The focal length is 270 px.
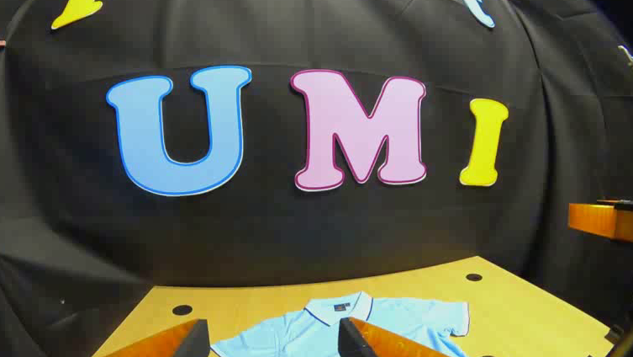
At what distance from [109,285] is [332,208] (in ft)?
2.158

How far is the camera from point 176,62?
0.511 metres

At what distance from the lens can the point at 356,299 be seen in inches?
24.57

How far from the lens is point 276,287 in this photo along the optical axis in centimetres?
68.7

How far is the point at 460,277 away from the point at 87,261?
107.2cm

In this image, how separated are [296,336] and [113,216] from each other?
53.1 cm

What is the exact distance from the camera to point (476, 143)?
0.705 metres

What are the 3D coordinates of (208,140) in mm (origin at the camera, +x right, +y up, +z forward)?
(-228, 97, 544)

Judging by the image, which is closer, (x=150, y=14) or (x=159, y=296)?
(x=150, y=14)

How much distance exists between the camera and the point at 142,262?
57.5 centimetres

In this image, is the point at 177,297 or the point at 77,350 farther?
the point at 177,297

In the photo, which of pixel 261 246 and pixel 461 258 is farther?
pixel 461 258

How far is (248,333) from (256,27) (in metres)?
0.786

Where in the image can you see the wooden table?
[526,322]

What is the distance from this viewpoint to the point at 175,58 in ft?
1.668

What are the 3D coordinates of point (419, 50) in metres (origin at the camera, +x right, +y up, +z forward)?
(0.299, 0.405, 0.641)

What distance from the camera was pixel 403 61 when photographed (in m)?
0.635

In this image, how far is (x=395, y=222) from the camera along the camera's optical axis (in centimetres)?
69.8
